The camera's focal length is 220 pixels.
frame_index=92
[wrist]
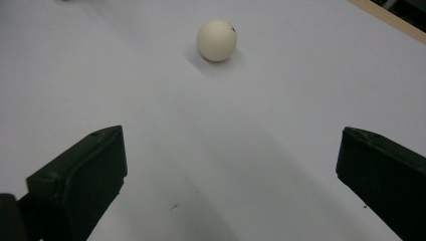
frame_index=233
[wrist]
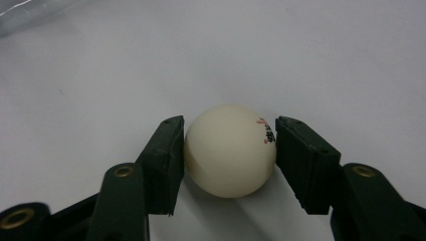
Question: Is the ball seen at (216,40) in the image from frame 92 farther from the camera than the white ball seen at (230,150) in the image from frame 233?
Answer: yes

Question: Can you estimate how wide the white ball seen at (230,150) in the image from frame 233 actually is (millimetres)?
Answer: 34 millimeters

